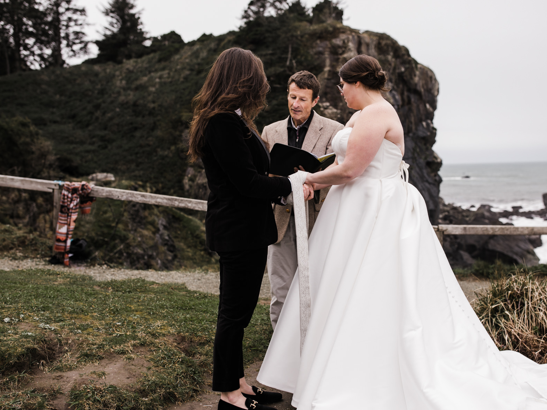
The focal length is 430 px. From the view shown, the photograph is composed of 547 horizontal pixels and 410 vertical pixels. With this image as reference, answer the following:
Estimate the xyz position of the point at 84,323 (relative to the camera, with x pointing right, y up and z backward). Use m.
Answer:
(-1.48, -0.94, -3.48)

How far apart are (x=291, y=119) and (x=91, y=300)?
2538 mm

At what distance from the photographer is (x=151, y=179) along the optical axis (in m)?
19.3

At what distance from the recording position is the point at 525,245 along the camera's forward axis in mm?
19722

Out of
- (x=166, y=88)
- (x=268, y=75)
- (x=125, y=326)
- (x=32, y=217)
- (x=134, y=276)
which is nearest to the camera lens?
(x=125, y=326)

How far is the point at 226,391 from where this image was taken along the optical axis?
2.49 metres

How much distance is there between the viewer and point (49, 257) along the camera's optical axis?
258 inches

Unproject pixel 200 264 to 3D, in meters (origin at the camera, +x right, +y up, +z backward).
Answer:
(-1.95, -1.62, -11.74)

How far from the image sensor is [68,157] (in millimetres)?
17373

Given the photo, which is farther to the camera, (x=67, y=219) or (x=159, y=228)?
(x=159, y=228)

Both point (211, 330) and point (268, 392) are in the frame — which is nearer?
point (268, 392)

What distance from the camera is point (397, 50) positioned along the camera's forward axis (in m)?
23.5

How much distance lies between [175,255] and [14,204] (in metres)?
3.99

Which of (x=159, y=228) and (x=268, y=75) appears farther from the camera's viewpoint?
(x=268, y=75)

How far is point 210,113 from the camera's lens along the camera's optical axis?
229cm

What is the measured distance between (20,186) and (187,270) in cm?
274

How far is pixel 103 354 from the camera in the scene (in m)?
3.03

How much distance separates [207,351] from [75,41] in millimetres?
40852

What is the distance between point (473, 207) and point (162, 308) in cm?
4542

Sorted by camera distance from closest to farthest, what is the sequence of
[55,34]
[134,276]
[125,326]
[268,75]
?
[125,326] < [134,276] < [268,75] < [55,34]

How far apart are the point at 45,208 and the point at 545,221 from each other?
34.6m

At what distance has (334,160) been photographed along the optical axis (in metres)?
3.02

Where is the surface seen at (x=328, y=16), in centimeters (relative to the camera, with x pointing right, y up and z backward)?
(363, 1227, -2798)
